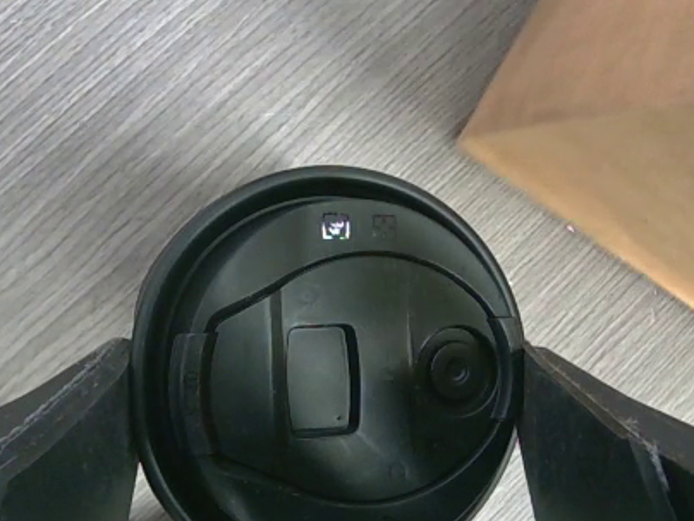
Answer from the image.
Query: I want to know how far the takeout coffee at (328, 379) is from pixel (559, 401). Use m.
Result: around 0.043 m
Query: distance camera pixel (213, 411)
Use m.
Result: around 0.126 m
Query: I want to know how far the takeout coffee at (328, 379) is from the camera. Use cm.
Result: around 13.0 cm
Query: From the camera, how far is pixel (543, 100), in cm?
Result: around 19.5 cm
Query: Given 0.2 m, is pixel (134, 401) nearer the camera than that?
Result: yes
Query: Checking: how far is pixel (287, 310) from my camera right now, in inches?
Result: around 5.1 in
